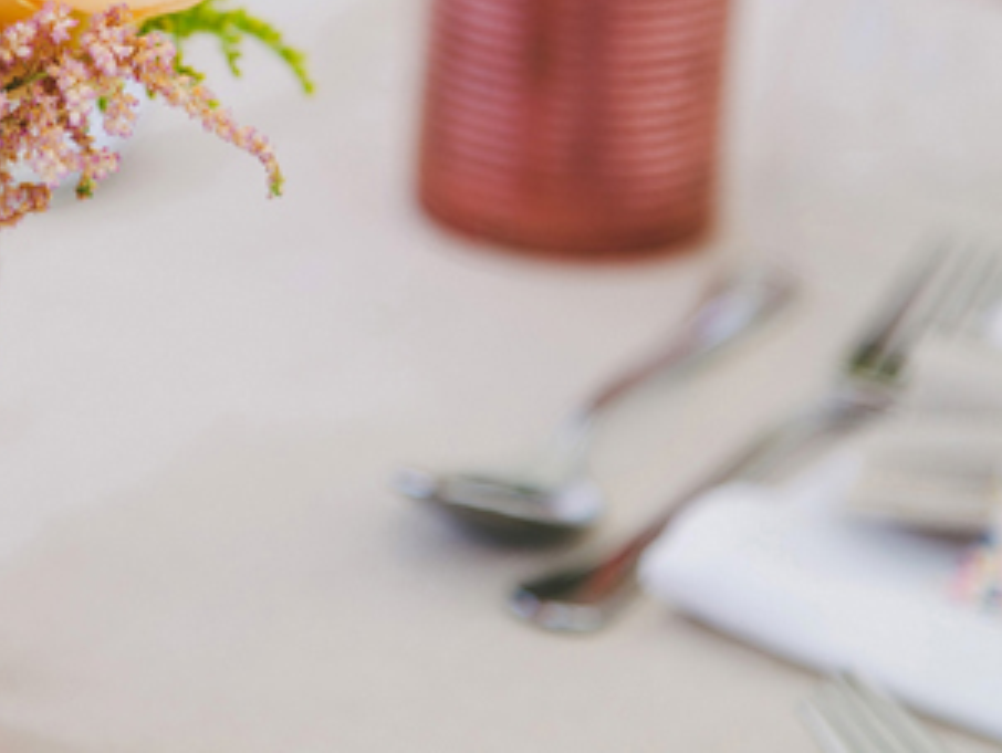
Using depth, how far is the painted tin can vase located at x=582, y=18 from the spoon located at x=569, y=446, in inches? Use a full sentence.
The actual distance between the painted tin can vase located at x=582, y=18 and the spoon located at x=569, y=446 is close to 5 in.
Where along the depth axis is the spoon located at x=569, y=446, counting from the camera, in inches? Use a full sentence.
From where the picture was taken, the spoon located at x=569, y=446 is about 26 in away.
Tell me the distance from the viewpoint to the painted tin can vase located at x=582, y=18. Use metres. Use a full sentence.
From the viewpoint of this photo, the painted tin can vase located at x=582, y=18 is 0.76 m away.
